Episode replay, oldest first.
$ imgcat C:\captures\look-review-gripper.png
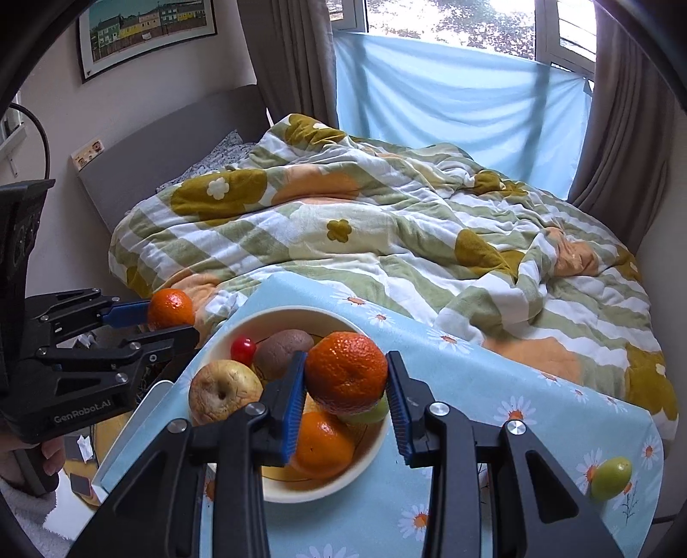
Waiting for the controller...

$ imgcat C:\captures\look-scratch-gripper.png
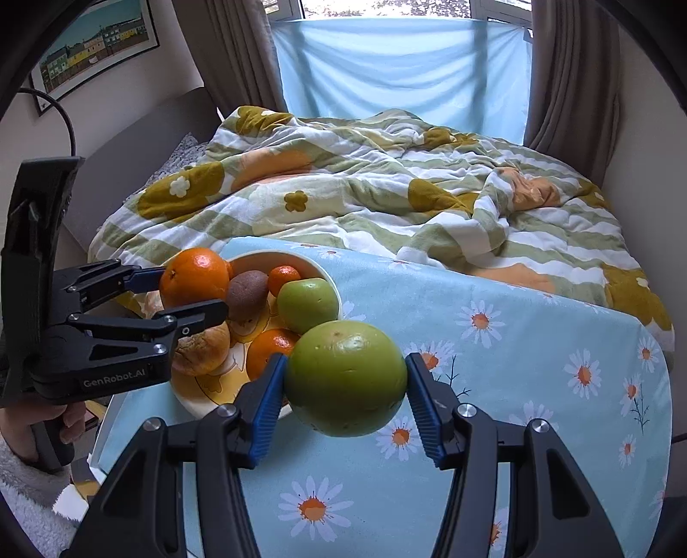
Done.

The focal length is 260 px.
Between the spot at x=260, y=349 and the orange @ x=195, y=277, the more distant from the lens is the spot at x=260, y=349.
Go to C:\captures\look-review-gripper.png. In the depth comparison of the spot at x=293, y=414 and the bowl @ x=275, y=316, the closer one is the spot at x=293, y=414.
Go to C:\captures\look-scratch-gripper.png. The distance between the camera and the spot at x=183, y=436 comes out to 0.065m.
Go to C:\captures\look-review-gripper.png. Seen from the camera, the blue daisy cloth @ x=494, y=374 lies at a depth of 0.249m.
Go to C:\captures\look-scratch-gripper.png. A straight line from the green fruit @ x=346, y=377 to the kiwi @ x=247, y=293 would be 0.200m long.
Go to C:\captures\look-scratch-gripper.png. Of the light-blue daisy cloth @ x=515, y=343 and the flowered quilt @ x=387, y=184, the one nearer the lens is the light-blue daisy cloth.
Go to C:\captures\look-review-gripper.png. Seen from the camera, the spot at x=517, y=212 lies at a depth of 0.715m.
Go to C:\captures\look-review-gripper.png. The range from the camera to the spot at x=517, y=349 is 0.418m.
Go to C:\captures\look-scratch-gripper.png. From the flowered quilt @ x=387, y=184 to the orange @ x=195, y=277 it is 0.597m.
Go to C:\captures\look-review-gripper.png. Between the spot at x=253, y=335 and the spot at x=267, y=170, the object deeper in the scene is the spot at x=267, y=170.
